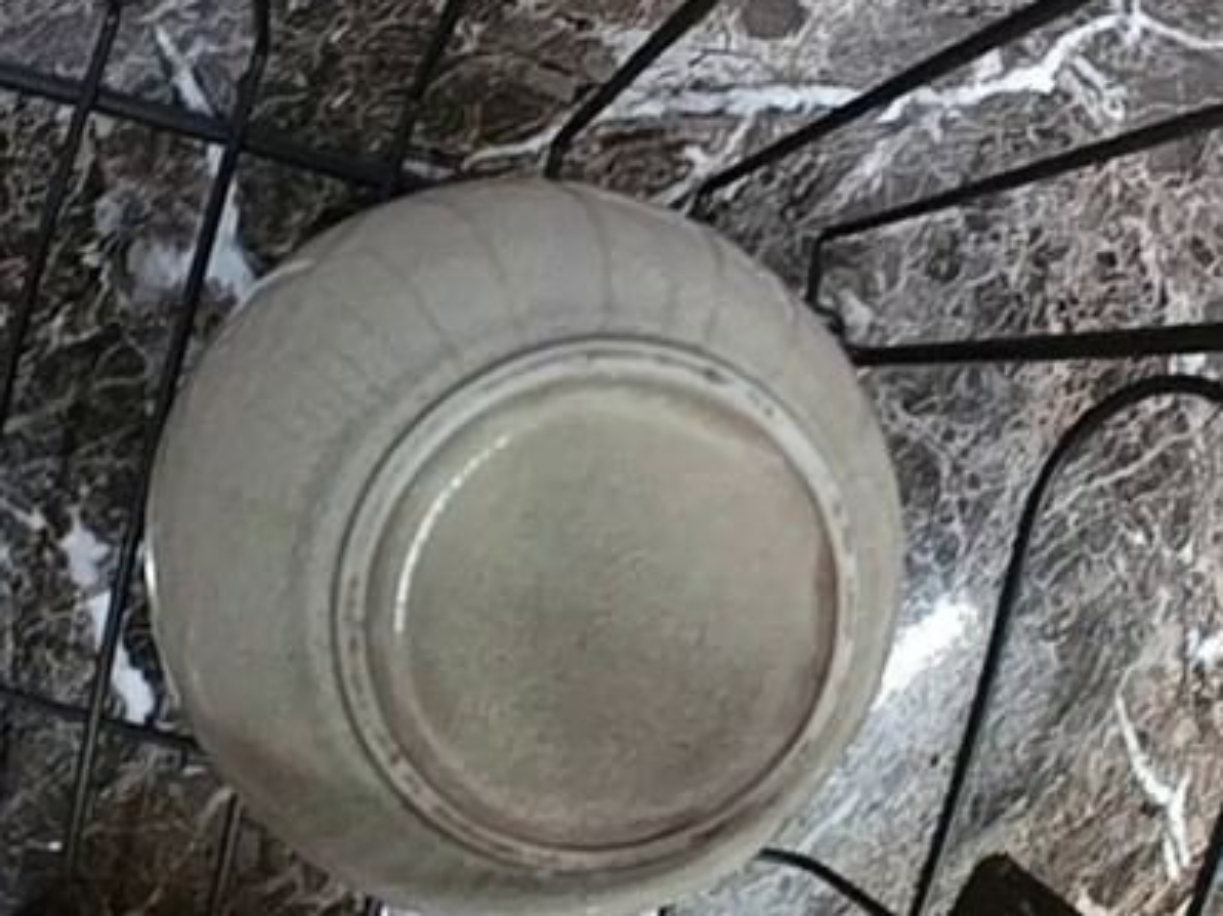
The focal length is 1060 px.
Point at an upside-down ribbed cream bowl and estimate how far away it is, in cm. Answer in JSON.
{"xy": [523, 560], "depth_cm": 10.8}
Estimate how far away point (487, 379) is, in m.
0.11
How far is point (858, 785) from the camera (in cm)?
21.0
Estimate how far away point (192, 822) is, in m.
0.18
